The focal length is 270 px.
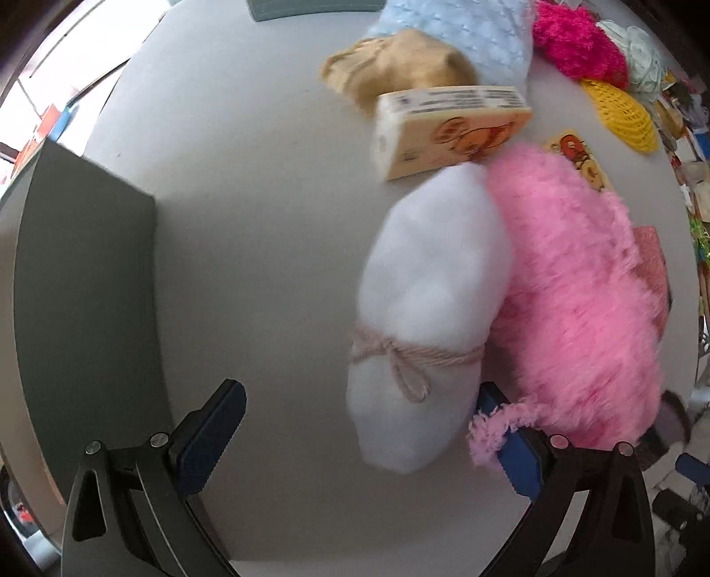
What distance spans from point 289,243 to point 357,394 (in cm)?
7.6

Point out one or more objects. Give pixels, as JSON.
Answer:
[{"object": "tan cloth", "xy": [399, 66]}, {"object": "light blue knit", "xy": [466, 40]}]

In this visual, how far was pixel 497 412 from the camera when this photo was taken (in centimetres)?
8.3

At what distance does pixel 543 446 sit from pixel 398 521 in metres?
0.11

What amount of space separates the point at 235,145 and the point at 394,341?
0.448 feet

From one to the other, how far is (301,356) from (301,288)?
0.104ft

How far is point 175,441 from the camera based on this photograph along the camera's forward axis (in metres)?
0.06

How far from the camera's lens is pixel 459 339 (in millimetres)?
82

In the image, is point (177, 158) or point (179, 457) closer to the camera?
point (179, 457)

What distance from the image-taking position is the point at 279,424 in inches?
4.85

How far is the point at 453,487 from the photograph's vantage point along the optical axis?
125 mm

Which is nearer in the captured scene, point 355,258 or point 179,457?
point 179,457

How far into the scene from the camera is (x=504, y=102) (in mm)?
81

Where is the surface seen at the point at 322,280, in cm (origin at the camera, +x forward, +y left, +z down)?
(12.6, 1.6, -1.0)

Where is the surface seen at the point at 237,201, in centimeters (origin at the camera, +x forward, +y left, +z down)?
(12.6, 6.2, -5.2)

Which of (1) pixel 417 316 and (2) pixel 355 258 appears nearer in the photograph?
(1) pixel 417 316

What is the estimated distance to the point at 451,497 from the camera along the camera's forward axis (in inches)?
4.90

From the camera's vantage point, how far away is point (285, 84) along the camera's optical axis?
0.423 feet
